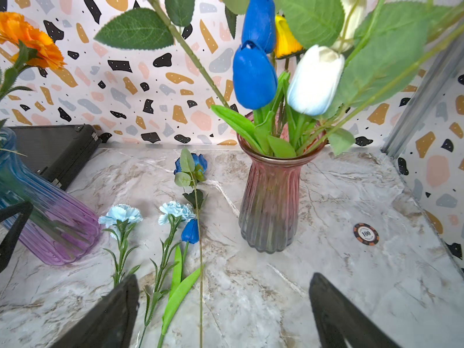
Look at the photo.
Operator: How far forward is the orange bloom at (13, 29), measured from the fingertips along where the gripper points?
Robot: ~199mm.
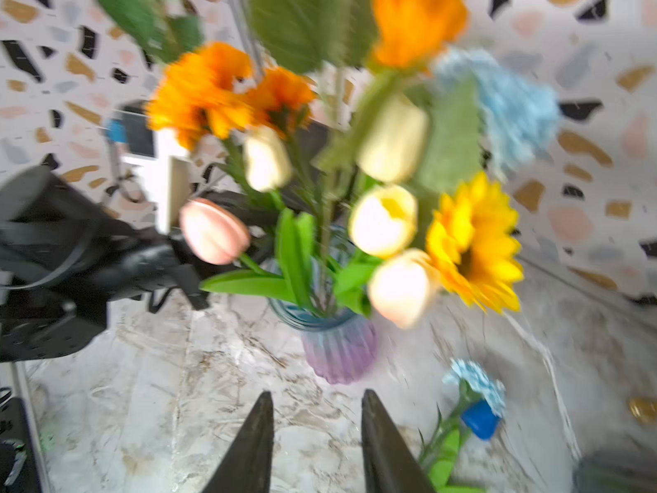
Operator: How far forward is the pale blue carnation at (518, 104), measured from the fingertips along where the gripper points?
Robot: ~83mm.
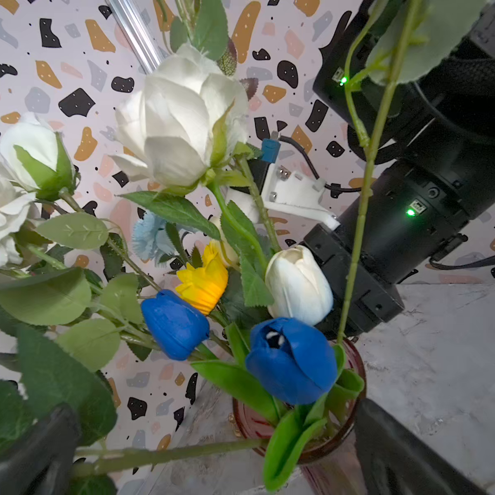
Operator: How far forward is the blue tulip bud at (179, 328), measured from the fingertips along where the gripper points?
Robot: ~80mm.
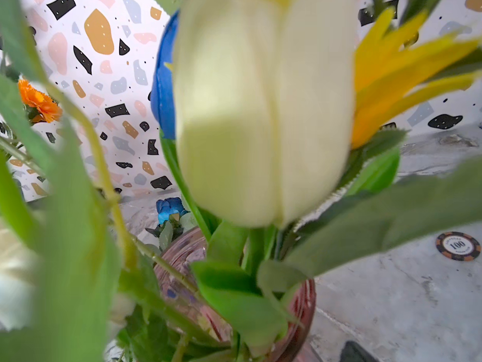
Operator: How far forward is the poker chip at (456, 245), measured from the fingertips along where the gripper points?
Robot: ~199mm.
